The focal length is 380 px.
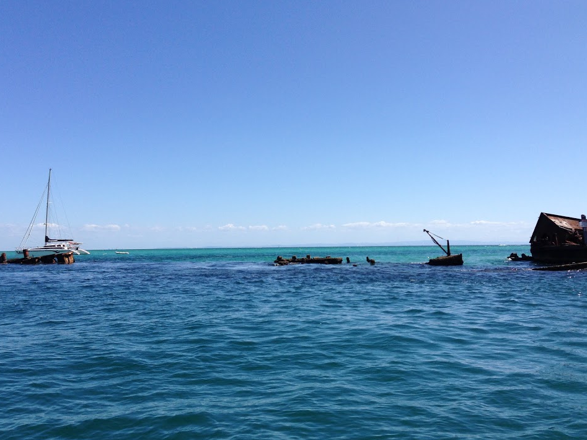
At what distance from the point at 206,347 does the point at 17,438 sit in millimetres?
5536

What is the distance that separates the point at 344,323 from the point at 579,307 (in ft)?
38.7

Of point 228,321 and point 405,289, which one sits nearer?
point 228,321

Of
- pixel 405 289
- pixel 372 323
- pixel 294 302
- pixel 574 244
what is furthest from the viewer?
pixel 574 244

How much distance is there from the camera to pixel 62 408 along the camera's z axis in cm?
754

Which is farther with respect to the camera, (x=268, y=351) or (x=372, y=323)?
(x=372, y=323)

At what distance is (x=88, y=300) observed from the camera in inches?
877

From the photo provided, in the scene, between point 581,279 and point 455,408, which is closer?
point 455,408

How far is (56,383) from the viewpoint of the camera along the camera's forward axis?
887 centimetres

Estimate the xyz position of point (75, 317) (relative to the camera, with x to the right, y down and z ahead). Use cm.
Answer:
(-967, 434, 1690)

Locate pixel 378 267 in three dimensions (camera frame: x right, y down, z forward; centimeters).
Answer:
(1190, 670, 5368)

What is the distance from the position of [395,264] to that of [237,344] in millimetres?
50572

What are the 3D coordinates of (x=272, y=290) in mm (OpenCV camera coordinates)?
(-1508, 5046, 27294)

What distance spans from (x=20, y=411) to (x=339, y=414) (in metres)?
6.19

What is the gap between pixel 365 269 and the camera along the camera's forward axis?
158ft

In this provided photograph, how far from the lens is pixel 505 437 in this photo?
6.14 metres

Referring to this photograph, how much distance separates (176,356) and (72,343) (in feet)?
13.8

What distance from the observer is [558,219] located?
50.4 metres

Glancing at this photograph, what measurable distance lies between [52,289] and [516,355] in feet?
98.6

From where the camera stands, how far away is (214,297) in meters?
23.7

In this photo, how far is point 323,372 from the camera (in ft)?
30.6

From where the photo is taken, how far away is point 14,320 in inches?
644

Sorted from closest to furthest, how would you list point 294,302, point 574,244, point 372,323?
point 372,323, point 294,302, point 574,244
